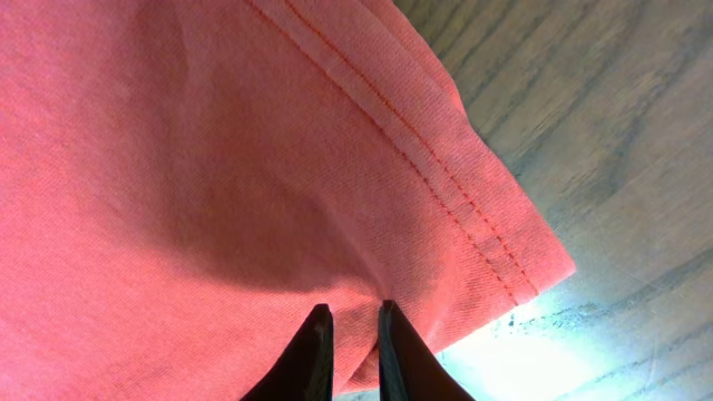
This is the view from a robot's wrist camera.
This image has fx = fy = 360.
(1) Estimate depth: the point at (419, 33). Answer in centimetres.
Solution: 9.1 cm.
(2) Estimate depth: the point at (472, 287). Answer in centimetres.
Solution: 10.8 cm.
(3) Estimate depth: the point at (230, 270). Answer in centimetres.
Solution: 10.6 cm.
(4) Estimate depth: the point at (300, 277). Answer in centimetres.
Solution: 10.6 cm.
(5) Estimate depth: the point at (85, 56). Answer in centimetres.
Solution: 9.0 cm.
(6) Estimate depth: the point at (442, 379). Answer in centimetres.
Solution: 6.0 cm.
